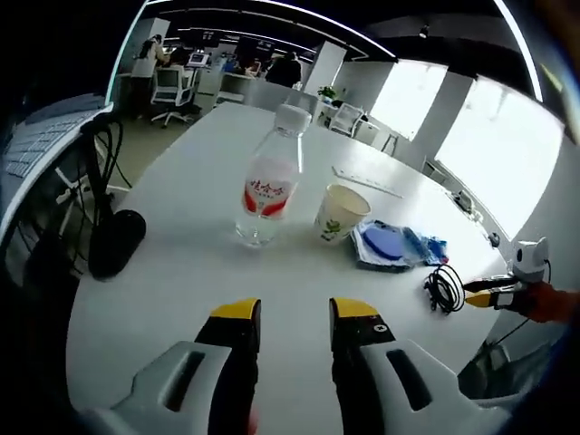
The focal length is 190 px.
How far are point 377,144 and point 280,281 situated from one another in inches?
165.08

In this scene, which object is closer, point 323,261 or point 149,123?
point 323,261

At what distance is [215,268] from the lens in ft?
0.671

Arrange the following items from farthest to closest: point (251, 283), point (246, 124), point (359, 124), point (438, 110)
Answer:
1. point (359, 124)
2. point (438, 110)
3. point (246, 124)
4. point (251, 283)

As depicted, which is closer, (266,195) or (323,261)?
(266,195)

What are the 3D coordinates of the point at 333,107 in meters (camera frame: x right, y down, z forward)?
(0.686, -1.940, 2.986)

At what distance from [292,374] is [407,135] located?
390.1 centimetres

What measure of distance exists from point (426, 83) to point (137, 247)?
4377 mm

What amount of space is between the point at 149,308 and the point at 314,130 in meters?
0.925

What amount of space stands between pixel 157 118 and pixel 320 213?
2949 mm

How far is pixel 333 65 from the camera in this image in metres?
4.236

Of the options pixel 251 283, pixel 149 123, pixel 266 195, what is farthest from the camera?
pixel 149 123

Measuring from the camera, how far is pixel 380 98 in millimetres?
3673

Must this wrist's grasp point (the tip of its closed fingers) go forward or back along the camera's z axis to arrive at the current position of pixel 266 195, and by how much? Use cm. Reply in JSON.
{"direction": "forward", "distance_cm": 6.2}

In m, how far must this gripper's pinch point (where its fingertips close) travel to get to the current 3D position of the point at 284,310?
0.091

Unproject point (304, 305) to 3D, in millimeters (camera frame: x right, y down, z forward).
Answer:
(11, 106, 209)

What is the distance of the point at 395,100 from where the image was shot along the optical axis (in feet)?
10.569

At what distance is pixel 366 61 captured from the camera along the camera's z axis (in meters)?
4.123

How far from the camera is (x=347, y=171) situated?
0.576 metres

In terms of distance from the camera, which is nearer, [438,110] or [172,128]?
[172,128]

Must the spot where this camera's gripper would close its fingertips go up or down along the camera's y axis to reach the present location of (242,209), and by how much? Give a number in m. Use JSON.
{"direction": "up", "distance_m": 0.058}

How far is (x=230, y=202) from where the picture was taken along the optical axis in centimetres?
29.6

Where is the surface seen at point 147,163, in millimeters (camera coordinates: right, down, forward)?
(-1354, -479, 1316)

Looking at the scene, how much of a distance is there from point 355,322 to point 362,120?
3.694 m

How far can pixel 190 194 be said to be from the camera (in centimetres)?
27.5

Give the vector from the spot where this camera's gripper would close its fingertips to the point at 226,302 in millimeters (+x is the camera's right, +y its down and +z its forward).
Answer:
(-71, 41, 56)

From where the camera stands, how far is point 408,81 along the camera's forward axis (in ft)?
9.263
